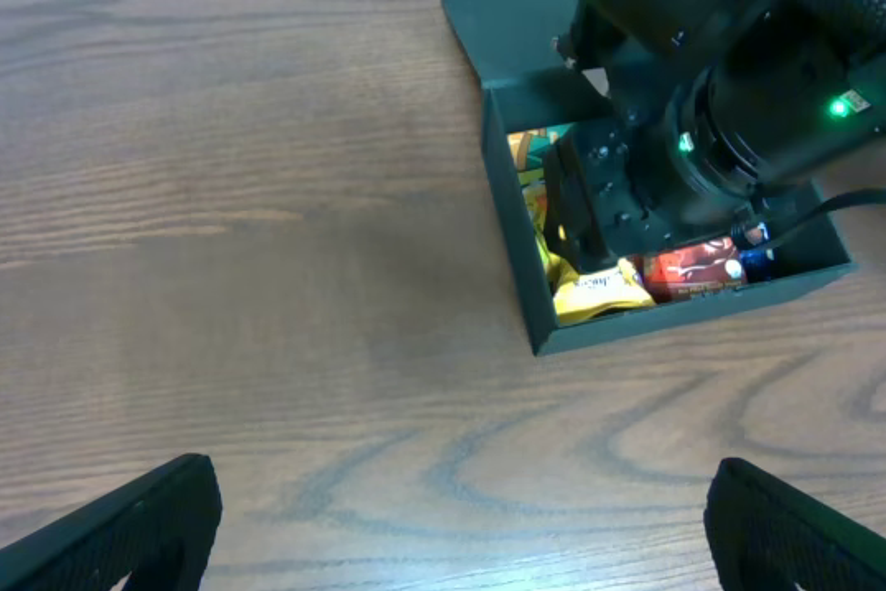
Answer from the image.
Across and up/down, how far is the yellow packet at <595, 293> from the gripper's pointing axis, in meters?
right by 0.086 m, down by 0.074 m
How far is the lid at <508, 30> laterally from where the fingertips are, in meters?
right by 0.039 m
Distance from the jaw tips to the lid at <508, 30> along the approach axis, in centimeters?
40.9 cm
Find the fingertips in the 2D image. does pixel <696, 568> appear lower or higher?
lower
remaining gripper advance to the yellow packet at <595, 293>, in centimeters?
23.2 cm
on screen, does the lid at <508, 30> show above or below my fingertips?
above
